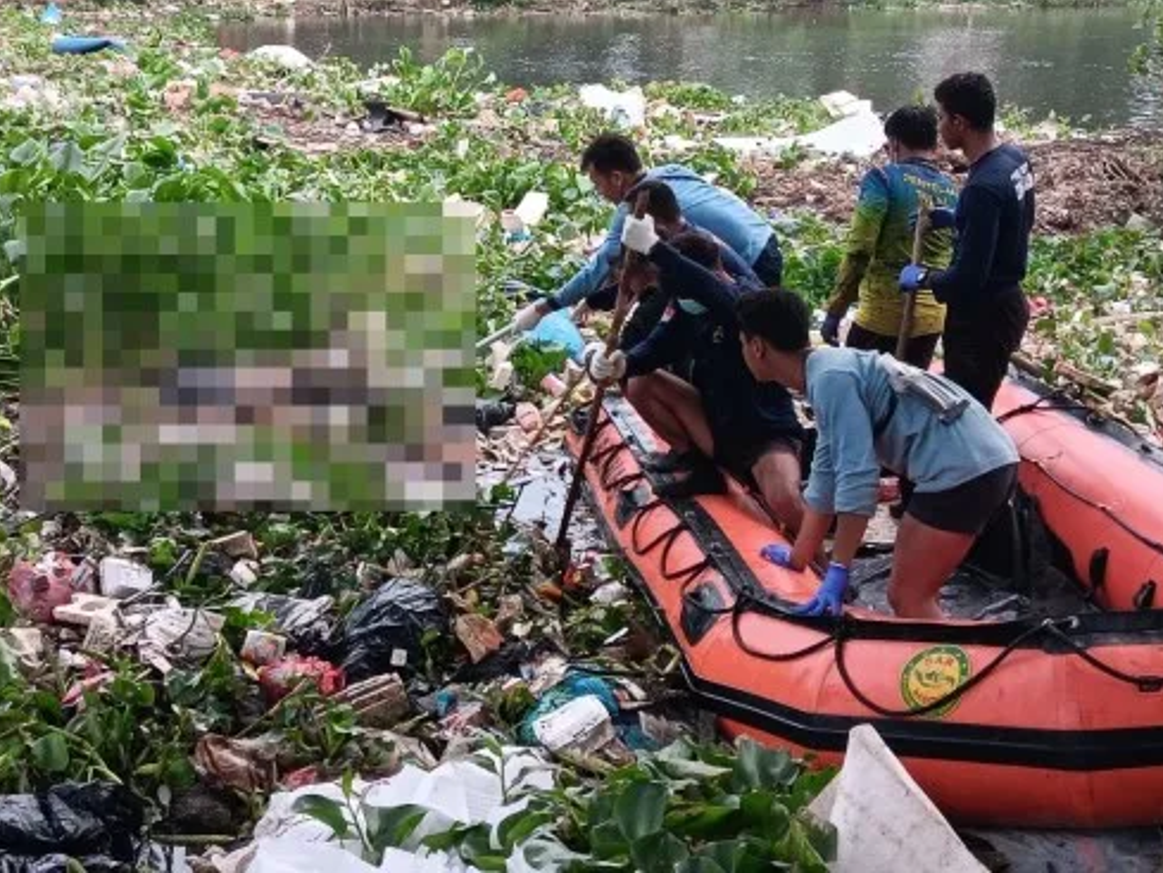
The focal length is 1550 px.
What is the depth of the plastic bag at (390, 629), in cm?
429.3
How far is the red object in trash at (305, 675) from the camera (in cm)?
405.5
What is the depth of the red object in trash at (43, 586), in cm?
441.4
